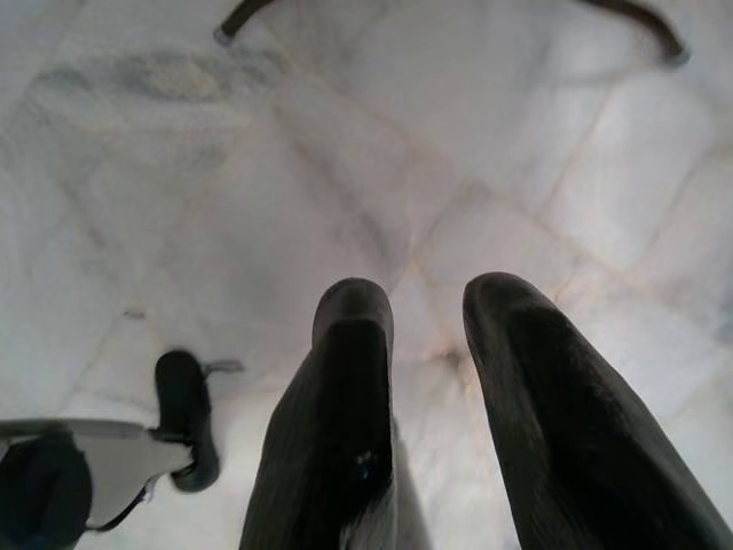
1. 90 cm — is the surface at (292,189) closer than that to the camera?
Yes.
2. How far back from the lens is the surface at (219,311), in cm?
Around 66.3 cm.
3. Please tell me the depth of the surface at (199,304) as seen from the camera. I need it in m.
Around 0.665 m.
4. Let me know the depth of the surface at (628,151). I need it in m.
Around 0.638 m.
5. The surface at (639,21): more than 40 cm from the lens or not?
Yes.
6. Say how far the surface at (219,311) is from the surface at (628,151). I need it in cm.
Around 61.9 cm.
